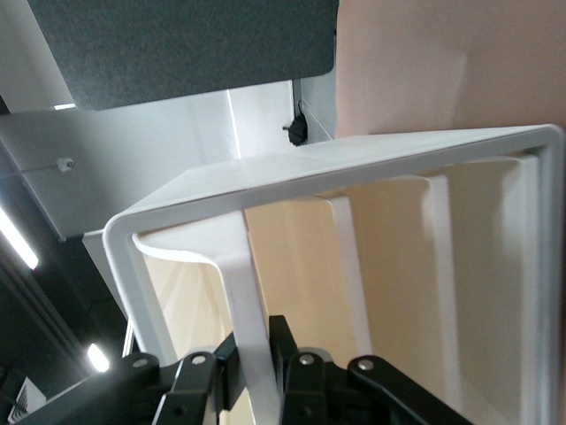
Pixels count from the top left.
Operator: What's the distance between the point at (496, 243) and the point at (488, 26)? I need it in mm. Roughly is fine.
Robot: About 173 mm, straight-line.
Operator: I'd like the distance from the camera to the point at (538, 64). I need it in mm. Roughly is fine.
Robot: Approximately 235 mm.
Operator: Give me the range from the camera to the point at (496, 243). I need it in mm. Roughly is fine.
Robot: About 269 mm.
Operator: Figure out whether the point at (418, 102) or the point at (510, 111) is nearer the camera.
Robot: The point at (510, 111), I think.
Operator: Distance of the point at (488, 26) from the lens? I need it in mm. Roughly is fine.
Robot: That's 270 mm.
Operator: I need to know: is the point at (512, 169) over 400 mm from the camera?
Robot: nope
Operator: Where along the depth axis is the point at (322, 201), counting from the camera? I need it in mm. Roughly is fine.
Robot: About 217 mm from the camera.
